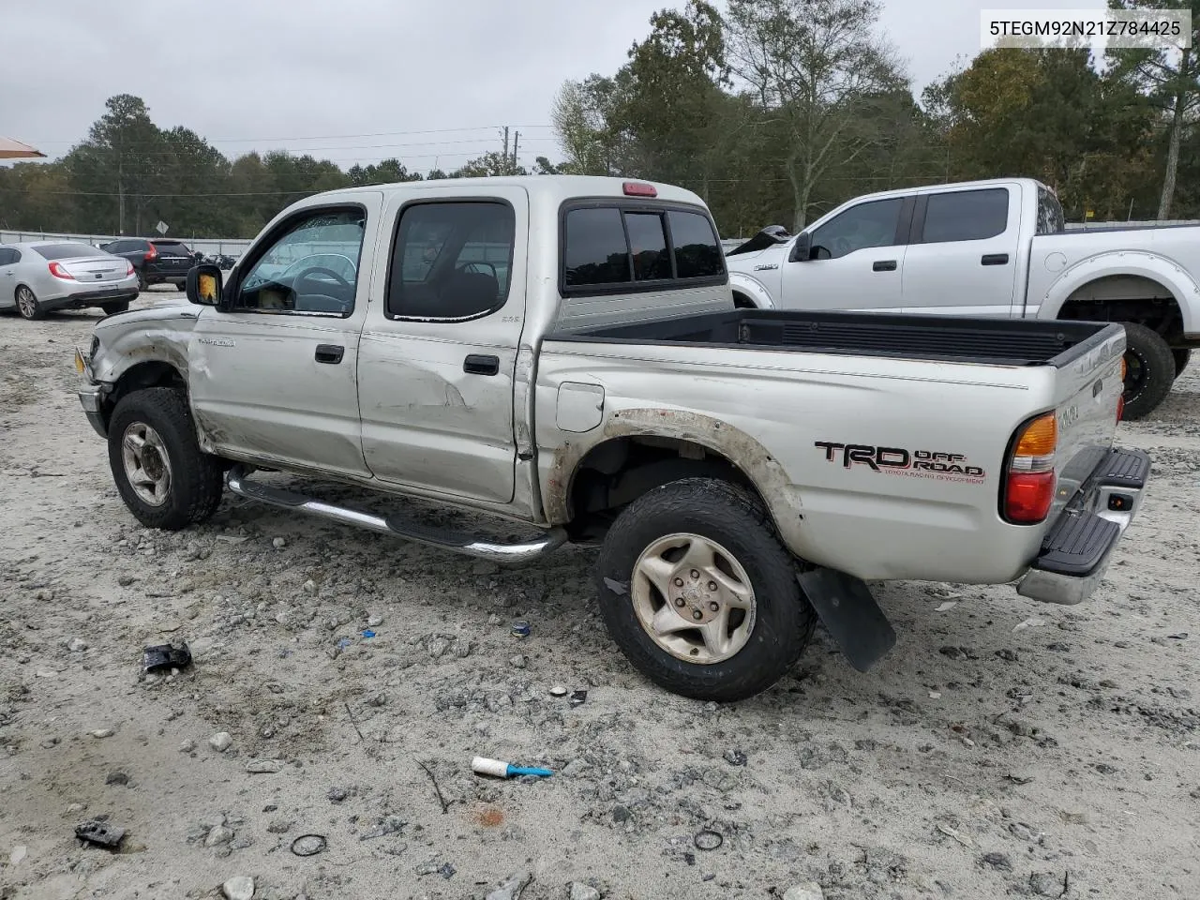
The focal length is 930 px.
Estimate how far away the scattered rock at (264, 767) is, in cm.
306.8
